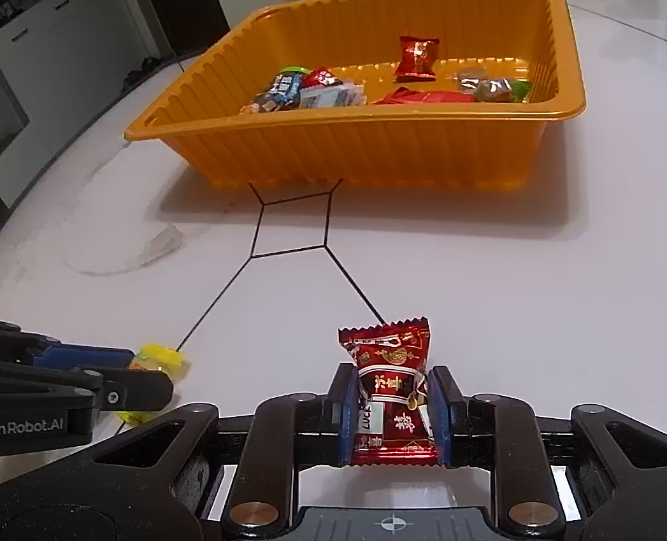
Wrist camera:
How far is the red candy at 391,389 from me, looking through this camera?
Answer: 13.7 cm
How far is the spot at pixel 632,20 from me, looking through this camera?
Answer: 35.6 cm
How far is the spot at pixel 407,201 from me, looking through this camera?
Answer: 26.7 cm
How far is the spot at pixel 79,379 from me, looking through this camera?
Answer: 15.7 cm
